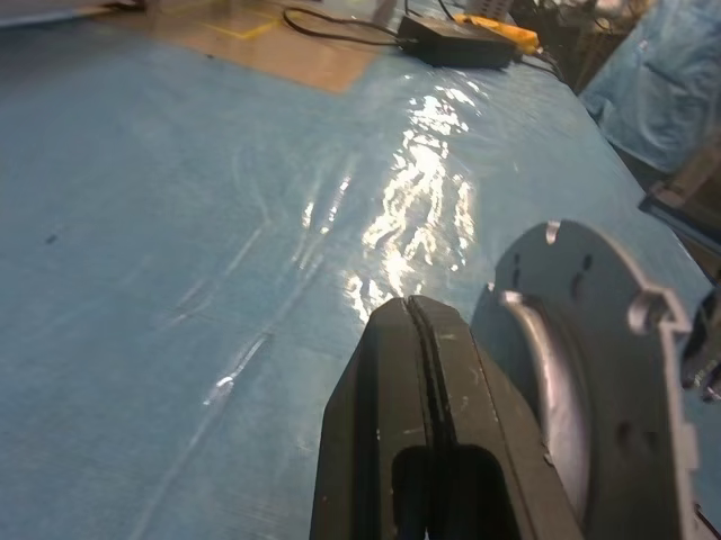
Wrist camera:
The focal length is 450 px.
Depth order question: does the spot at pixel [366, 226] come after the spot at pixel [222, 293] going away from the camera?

yes

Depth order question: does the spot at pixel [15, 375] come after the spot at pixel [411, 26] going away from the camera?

no

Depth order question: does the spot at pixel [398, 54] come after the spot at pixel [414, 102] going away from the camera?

yes

